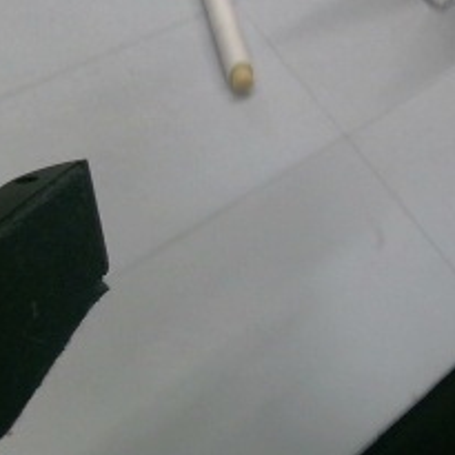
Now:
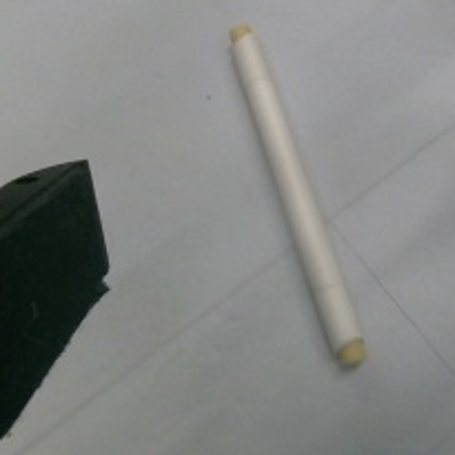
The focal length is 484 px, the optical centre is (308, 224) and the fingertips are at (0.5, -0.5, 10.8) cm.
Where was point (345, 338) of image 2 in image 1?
[235, 60]
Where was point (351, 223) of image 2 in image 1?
[253, 5]
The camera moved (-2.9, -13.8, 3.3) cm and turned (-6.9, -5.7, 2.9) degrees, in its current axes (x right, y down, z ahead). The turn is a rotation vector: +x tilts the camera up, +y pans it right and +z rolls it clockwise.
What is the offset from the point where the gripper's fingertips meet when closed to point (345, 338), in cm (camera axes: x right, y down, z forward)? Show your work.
Same point in image 1: (235, 60)
Lens distortion: small
With the camera's turn undone = (235, 60) rotated by (6.9, 5.7, -2.9) degrees = (271, -3)
Shift in y = -3 - 338 = -341 px
Pixels from centre = -3 - 224 = -227 px
Depth = (focal length * move down - pixels from centre * move ahead) / shift = (484 * (-13.8) - (-227) * 3.3) / (-341) = (-6679.2 - (-749.1)) / (-341) = -5930.1 / (-341) = 17.4 cm
Right of the camera = (x - centre x) * depth / focal length = (345 - 308) * 17.4 / 484 = 1.3 cm
Down from the camera = (y - centre y) * depth / focal length = (338 - 224) * 17.4 / 484 = 4.1 cm
Offset = (right, down, depth) - fingertips = (1.3, 4.1, 17.4) - (0.5, -0.5, 10.8) = (0.8, 4.6, 6.6) cm
Would closing now pinch that exact spot? no
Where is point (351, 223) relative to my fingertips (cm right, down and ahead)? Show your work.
Same point in image 1: (253, 5)
Lens distortion: small
With the camera's turn undone = (253, 5) rotated by (6.9, 5.7, -2.9) degrees = (286, -65)
Shift in y = -65 - 223 = -288 px
Pixels from centre = -65 - 224 = -289 px
Depth = (focal length * move down - pixels from centre * move ahead) / shift = (484 * (-13.8) - (-289) * 3.3) / (-288) = (-6679.2 - (-953.7)) / (-288) = -5725.5 / (-288) = 19.9 cm
Right of the camera = (x - centre x) * depth / focal length = (351 - 308) * 19.9 / 484 = 1.8 cm
Down from the camera = (y - centre y) * depth / focal length = (223 - 224) * 19.9 / 484 = 0.0 cm
Offset = (right, down, depth) - fingertips = (1.8, 0.0, 19.9) - (0.5, -0.5, 10.8) = (1.3, 0.5, 9.1) cm
Would closing now pinch that exact spot? no
